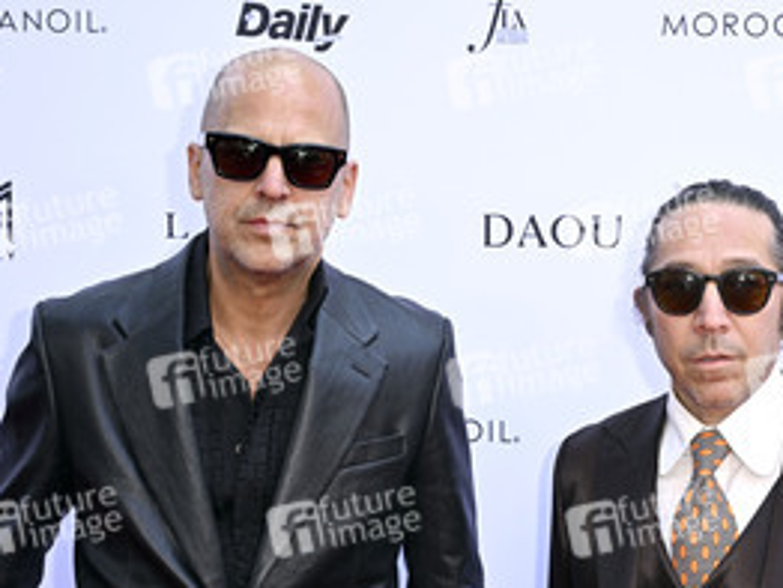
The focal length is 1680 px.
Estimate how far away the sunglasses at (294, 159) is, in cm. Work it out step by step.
Opposite edges: (203, 144), (347, 163)
Physical size ≈ 15.9 cm
Apparent size = √((347 − 203)² + (163 − 144)²) = 145 px
Depth = focal length × physical size / apparent size = 1680 × 15.9 / 145 = 184.2 cm
